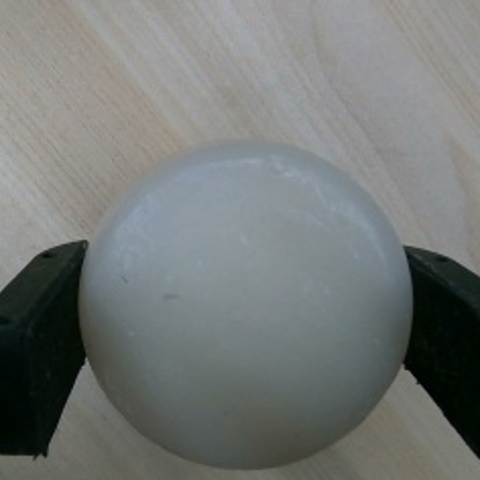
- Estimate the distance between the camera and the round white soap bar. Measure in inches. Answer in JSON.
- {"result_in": 3.0}
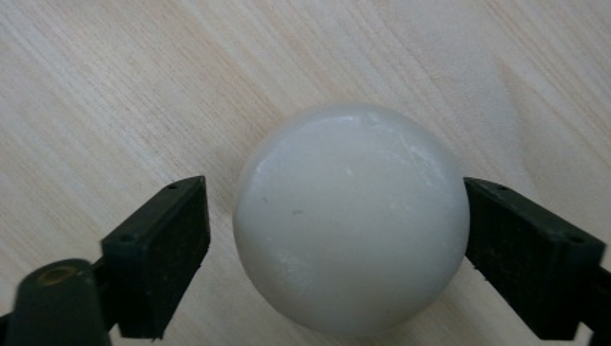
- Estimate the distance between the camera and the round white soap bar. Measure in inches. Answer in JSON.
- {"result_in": 3.0}
